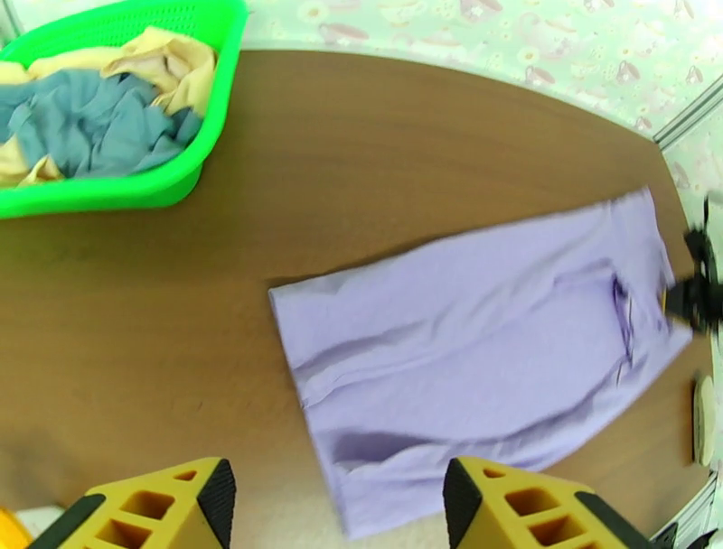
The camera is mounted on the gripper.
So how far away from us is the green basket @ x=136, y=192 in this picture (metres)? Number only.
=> 0.222
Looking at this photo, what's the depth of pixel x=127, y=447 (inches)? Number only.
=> 10.1
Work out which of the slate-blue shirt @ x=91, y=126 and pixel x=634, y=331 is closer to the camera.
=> slate-blue shirt @ x=91, y=126
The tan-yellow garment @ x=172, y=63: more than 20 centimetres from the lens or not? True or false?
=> True.
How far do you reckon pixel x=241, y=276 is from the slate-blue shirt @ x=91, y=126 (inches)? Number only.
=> 8.9
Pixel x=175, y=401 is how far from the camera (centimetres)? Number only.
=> 27.8
